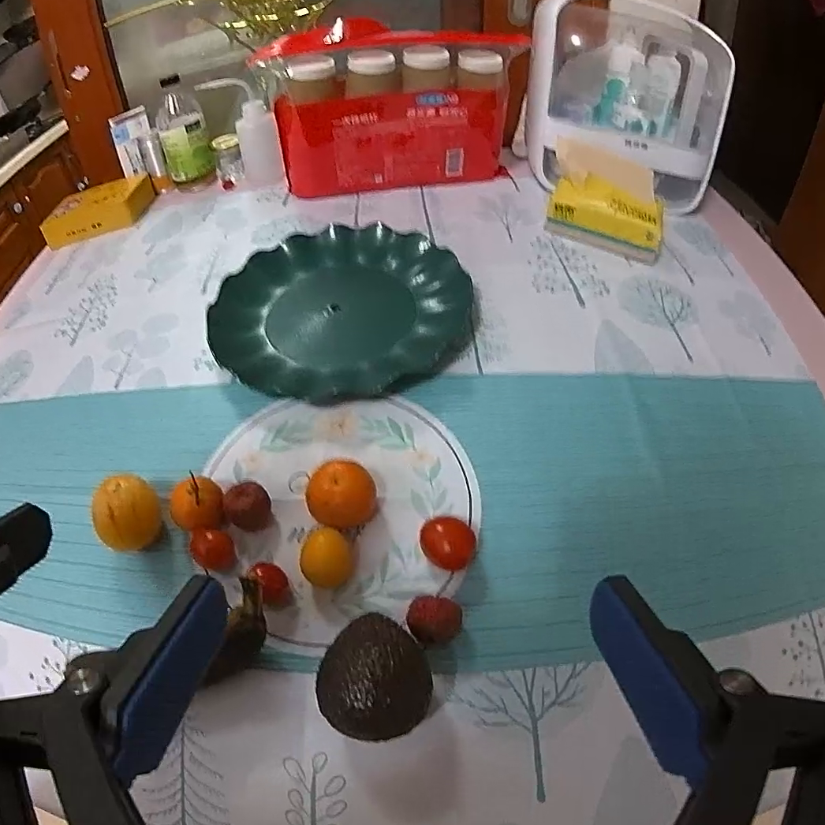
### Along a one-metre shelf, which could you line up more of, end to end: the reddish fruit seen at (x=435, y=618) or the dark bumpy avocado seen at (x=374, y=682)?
The reddish fruit.

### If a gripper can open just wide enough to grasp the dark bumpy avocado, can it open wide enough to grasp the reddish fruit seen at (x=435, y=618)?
Yes.

